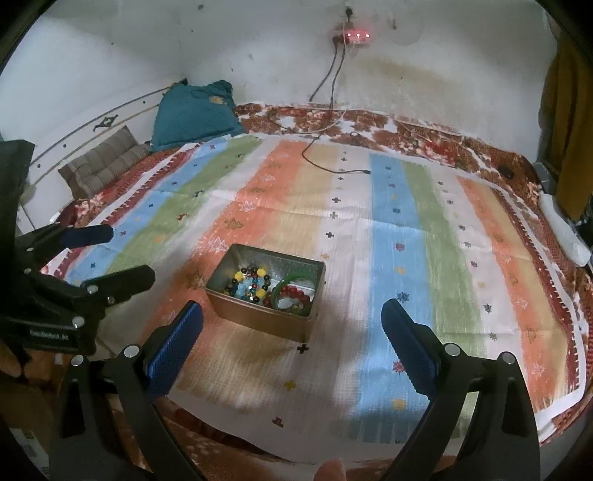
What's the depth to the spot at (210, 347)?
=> Close to 269 mm.
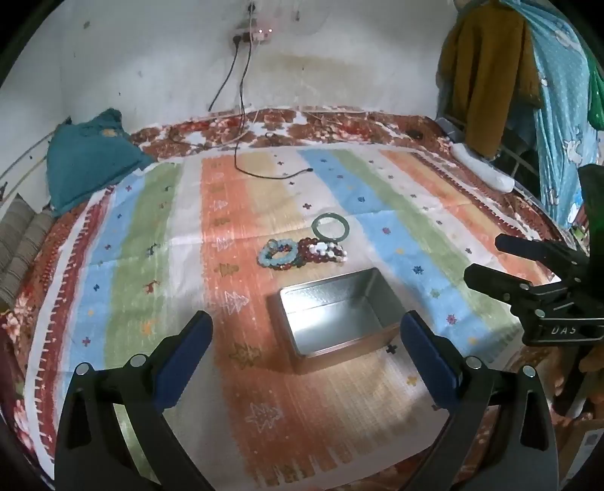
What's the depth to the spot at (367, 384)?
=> Close to 250 mm.
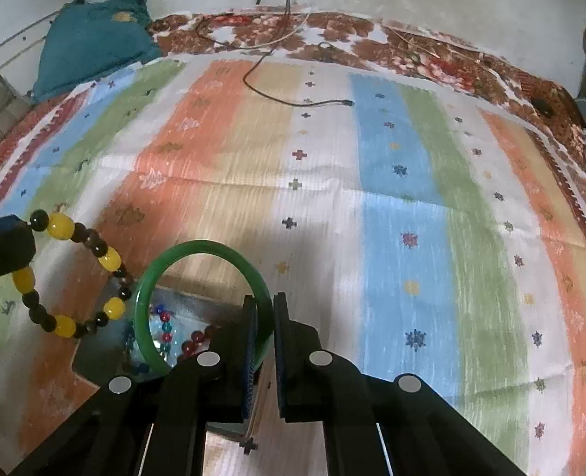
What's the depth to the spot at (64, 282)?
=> Close to 238 mm.
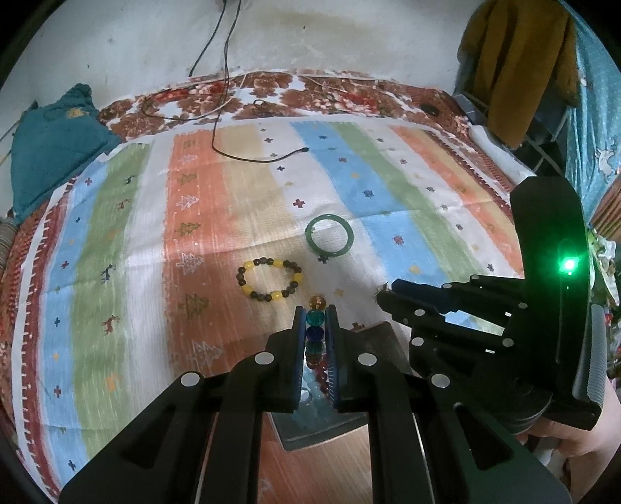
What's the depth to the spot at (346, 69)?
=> Close to 801 mm.
